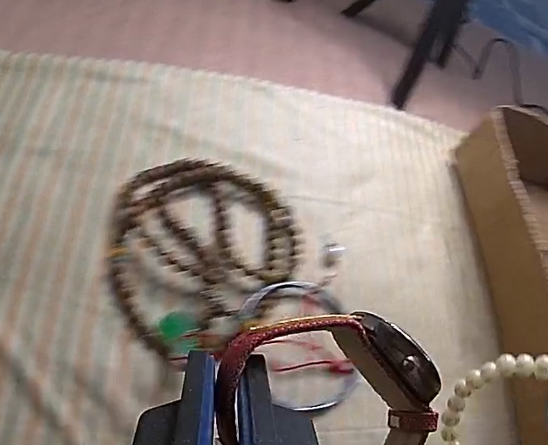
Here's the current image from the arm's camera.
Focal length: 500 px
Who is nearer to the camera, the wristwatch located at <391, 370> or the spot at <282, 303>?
The wristwatch located at <391, 370>.

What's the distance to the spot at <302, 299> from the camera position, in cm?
Roughly 26.6 centimetres.

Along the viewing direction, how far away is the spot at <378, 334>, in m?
Roughly 0.116 metres.

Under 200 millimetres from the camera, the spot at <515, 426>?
No.

